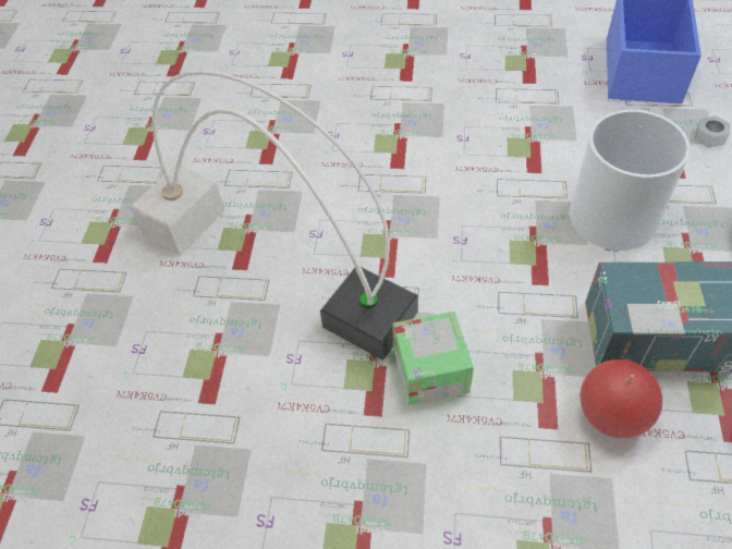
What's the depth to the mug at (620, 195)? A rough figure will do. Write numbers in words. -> Seventy centimetres
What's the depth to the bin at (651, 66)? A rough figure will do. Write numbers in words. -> Eighty-five centimetres
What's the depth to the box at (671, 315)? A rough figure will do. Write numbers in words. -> Sixty-three centimetres
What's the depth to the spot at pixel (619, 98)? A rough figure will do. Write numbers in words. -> Eighty-nine centimetres
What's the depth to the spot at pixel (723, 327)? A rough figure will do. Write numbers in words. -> Sixty-two centimetres
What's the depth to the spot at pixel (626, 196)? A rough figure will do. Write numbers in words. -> Seventy centimetres
